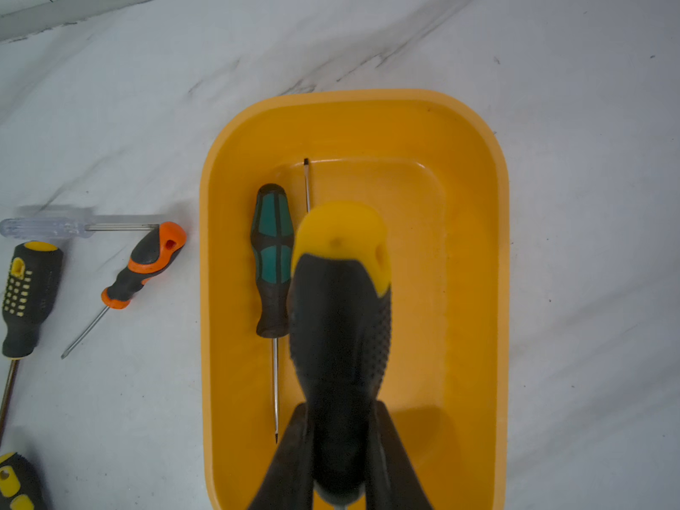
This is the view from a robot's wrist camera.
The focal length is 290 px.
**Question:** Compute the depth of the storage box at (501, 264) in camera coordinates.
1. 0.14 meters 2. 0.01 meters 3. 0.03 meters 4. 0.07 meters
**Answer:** 1

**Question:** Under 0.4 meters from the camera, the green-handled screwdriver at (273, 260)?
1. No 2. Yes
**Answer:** 2

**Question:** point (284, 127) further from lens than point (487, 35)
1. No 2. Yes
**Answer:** 1

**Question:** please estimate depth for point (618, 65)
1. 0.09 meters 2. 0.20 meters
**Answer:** 2

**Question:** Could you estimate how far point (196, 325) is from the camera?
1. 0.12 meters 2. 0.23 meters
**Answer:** 2

